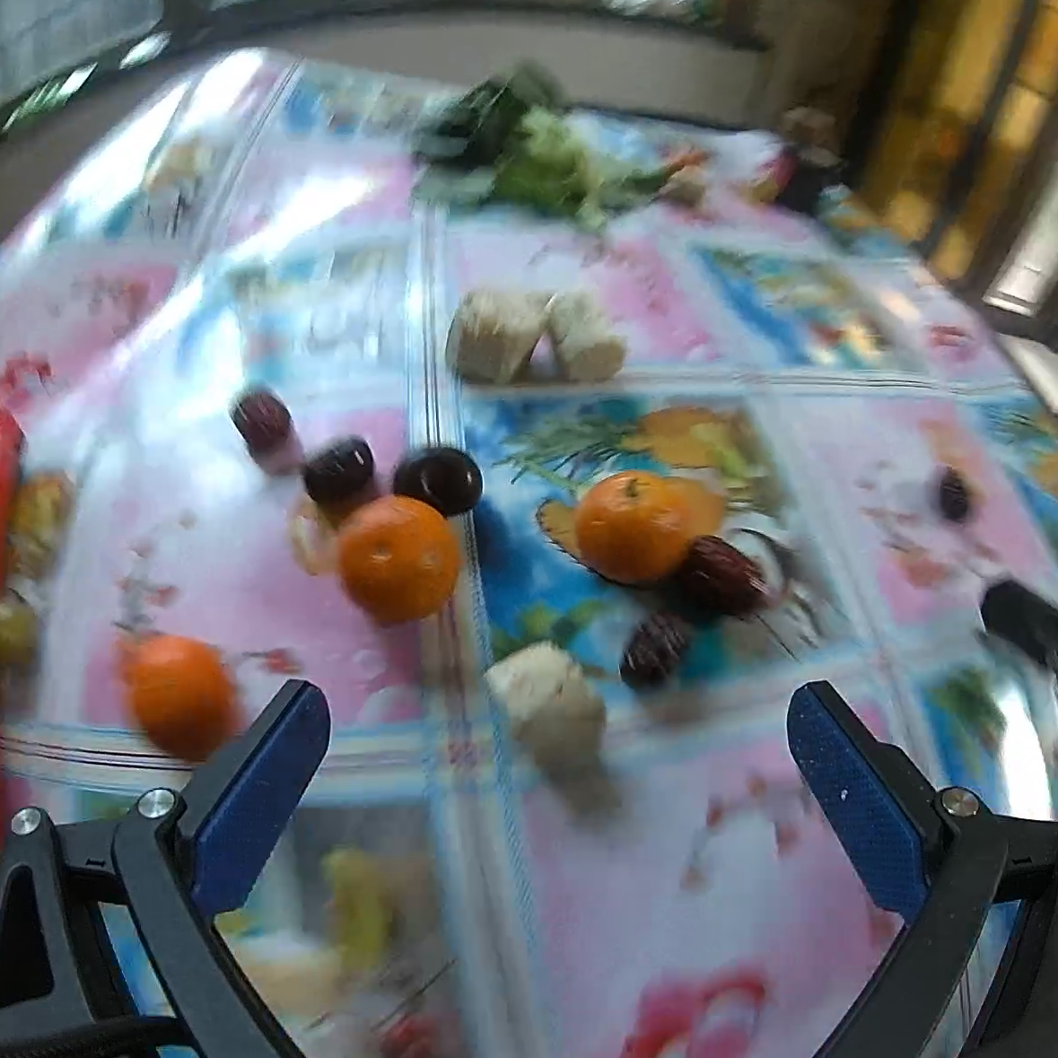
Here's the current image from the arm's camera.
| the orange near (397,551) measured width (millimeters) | 35 |
